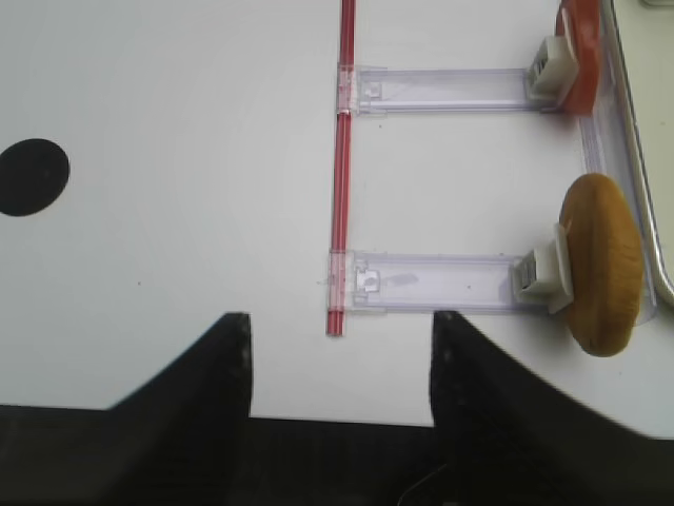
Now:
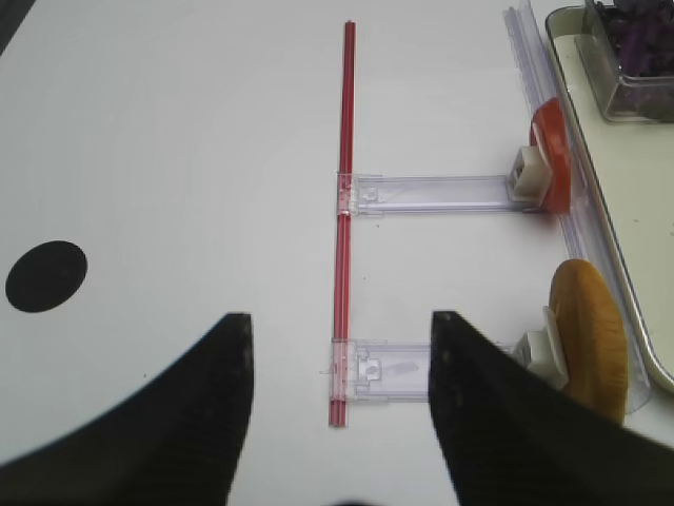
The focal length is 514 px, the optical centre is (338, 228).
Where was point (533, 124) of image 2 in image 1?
[562, 10]
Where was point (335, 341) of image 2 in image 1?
[333, 251]
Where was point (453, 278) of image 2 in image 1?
[459, 186]
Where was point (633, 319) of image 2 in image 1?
[646, 233]
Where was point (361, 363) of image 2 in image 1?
[360, 274]
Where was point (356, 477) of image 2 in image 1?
[352, 383]
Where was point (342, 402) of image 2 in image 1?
[340, 312]
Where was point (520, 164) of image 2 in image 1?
[543, 58]
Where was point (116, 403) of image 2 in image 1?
[111, 310]
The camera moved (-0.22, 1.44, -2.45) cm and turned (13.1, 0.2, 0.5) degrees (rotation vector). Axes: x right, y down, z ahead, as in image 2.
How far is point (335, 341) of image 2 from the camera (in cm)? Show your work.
Same point in image 1: (333, 251)
Lens distortion: small
Corrected for the turn = (333, 251) rotated by (-13.1, -0.2, -0.5) degrees = (332, 372)
Disparity in y = 372 − 341 = 31 px
Pixels from centre = 372 − 228 = 144 px
Depth = (focal length × move down − pixels from centre × move ahead) ÷ disparity = (514 × 1.44 − 144 × (-2.45)) ÷ 31 = (740.16 − (-352.8)) ÷ 31 = 1092.96 ÷ 31 = 35.3 cm
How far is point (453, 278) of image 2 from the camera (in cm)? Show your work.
Same point in image 1: (459, 186)
Lens distortion: small
Corrected for the turn = (459, 186) rotated by (-13.1, -0.2, -0.5) degrees = (458, 303)
Disparity in y = 303 − 278 = 25 px
Pixels from centre = 303 − 228 = 75 px
Depth = (focal length × move down − pixels from centre × move ahead) ÷ disparity = (514 × 1.44 − 75 × (-2.45)) ÷ 25 = (740.16 − (-183.75)) ÷ 25 = 923.91 ÷ 25 = 37.0 cm
